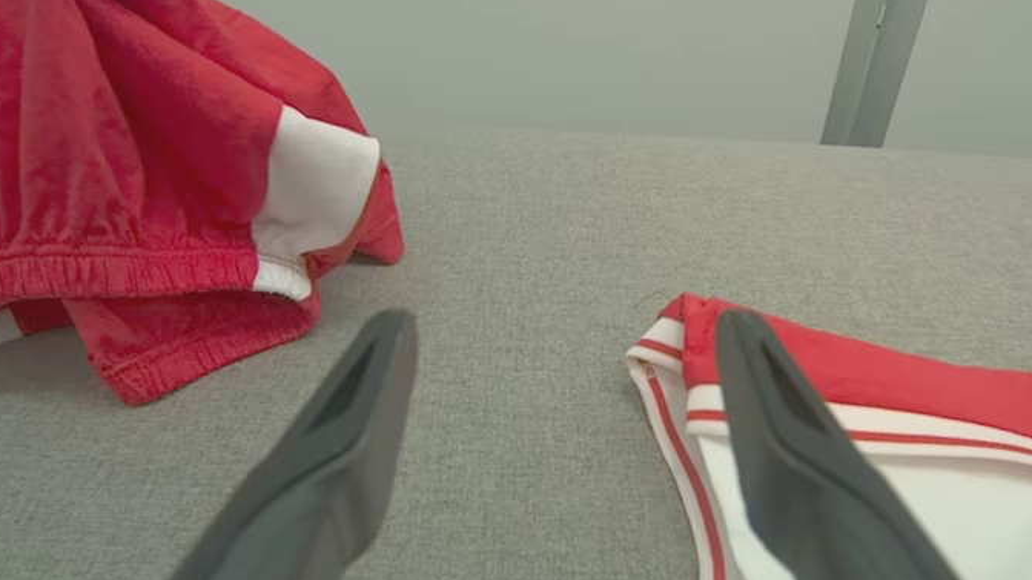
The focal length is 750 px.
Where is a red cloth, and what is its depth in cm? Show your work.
Pixel: (149, 180)
Edges: (101, 373), (215, 2)
Apparent size = sqrt((215 - 101)^2 + (373 - 2)^2) = 388 px
True size: about 13.7 cm
Depth = focal length * true size / apparent size = 750 * 13.7 / 388 = 26.5 cm
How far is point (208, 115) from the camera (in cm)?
25.1
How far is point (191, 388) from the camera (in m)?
0.278
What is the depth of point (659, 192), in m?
0.423
